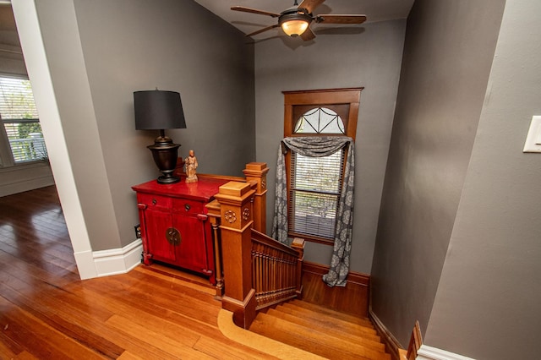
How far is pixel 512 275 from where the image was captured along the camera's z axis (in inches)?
37.3

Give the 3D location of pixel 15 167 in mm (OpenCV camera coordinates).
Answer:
(-5136, -247, 4328)

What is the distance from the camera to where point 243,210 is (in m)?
1.37

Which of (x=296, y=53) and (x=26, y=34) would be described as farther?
(x=296, y=53)

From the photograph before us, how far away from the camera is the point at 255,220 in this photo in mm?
2002

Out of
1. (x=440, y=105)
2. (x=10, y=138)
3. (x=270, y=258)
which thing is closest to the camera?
(x=440, y=105)

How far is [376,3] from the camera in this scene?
2486 mm

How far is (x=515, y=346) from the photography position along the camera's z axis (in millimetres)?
1019

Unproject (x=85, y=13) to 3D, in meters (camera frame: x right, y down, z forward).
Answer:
(-1.28, -1.15, 1.48)

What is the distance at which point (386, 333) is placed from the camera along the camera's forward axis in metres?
2.03

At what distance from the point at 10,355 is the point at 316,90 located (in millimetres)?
3947

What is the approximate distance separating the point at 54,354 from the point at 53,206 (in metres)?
3.33

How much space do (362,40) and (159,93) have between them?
2.95 metres

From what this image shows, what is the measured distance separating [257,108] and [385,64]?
6.89 feet

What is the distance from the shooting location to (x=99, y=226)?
175 centimetres

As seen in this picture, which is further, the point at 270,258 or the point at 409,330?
the point at 270,258

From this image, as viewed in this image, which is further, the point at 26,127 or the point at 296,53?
the point at 26,127

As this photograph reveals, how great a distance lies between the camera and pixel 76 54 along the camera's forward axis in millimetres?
1483

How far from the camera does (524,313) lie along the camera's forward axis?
972 millimetres

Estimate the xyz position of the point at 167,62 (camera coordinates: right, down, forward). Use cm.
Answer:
(-102, -117, 214)

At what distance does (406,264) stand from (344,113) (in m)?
2.46

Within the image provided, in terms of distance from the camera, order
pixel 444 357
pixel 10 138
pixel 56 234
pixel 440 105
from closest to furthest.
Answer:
pixel 444 357, pixel 440 105, pixel 56 234, pixel 10 138

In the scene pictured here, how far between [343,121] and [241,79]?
1.78 m
